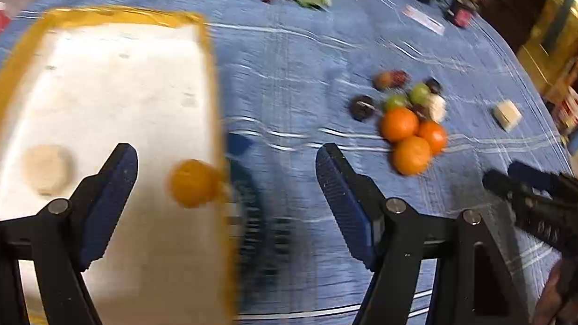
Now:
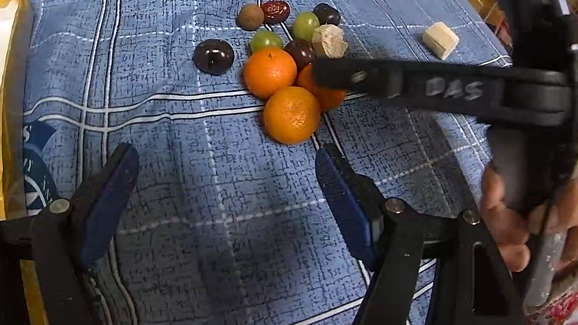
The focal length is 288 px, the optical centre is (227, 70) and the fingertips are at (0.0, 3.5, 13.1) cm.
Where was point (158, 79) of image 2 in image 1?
[324, 117]
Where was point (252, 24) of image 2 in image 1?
[383, 87]
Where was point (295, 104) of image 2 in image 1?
[419, 150]
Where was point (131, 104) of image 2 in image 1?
[306, 133]
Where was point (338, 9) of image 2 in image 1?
[439, 82]
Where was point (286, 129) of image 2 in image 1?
[410, 166]
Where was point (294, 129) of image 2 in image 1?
[416, 166]
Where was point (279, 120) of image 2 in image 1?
[406, 159]
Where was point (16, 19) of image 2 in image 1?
[201, 45]
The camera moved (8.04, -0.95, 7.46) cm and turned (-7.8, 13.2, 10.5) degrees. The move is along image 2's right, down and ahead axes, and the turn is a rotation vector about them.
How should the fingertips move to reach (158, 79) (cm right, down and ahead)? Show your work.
Same point in image 1: (324, 117)
Lens distortion: too large to triangulate
Depth by eye ≈ 19.6 cm
Right of the camera = (x − centre x) × depth ÷ focal length = (158 − 227) × 19.6 ÷ 288 = -4.7 cm
Down from the camera = (y − centre y) × depth ÷ focal length = (79 − 70) × 19.6 ÷ 288 = 0.6 cm
Offset = (right, down, depth) − fingertips = (-4.7, 0.6, 19.6) − (0.0, 3.5, 13.1) = (-4.7, -2.9, 6.5) cm
Is that point where the fingertips would close? no
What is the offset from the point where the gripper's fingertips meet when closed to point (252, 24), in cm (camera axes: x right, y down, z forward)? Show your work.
Same point in image 1: (383, 87)
Lens distortion: too large to triangulate
Depth by eye ≈ 23.7 cm
Right of the camera = (x − centre x) × depth ÷ focal length = (252 − 227) × 23.7 ÷ 288 = 2.1 cm
Down from the camera = (y − centre y) × depth ÷ focal length = (24 − 70) × 23.7 ÷ 288 = -3.8 cm
Offset = (right, down, depth) − fingertips = (2.1, -3.8, 23.7) − (0.0, 3.5, 13.1) = (2.1, -7.3, 10.6) cm
Is that point where the fingertips would close? no
